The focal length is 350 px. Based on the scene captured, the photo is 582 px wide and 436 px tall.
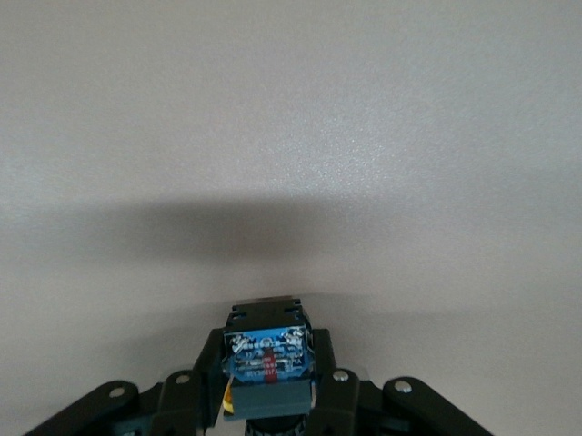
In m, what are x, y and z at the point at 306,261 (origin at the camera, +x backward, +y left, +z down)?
(-0.172, -0.006, 0.020)

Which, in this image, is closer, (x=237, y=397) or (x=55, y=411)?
(x=237, y=397)

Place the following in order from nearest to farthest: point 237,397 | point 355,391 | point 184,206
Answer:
point 355,391 < point 237,397 < point 184,206

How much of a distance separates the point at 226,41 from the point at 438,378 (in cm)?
19.6

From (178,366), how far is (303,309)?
0.231ft

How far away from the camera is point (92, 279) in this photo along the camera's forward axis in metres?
0.171

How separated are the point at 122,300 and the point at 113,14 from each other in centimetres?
13.5

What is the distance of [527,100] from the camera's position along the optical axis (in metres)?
0.168

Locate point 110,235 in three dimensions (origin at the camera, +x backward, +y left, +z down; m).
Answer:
(-0.169, 0.088, 0.008)

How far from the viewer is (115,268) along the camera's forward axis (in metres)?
0.171

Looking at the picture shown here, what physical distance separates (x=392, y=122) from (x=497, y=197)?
6.4 cm

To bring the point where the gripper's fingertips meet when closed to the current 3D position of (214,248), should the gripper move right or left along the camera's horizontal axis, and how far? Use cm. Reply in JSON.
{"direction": "left", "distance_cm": 2.8}

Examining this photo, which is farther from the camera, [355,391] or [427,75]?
[427,75]

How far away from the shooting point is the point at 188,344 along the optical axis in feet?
0.572

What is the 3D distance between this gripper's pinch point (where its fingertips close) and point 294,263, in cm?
4.1

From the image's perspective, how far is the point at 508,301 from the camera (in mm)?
176

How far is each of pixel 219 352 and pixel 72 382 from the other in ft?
0.305

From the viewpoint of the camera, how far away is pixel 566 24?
16.6 centimetres

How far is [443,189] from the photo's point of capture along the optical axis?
0.171 meters

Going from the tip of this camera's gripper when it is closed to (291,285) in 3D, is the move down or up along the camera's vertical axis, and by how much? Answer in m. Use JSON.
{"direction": "up", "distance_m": 0.027}

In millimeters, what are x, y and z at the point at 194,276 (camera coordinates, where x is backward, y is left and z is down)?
(-172, 48, 28)

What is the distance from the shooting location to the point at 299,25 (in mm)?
164

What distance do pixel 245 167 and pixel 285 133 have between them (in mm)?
25

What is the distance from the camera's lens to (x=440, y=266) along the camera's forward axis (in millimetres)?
174

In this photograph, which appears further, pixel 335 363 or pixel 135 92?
pixel 135 92

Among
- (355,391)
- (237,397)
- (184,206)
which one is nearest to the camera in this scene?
(355,391)

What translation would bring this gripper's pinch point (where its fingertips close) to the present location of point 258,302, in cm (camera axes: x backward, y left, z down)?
(-0.6, 0.6, -1.9)
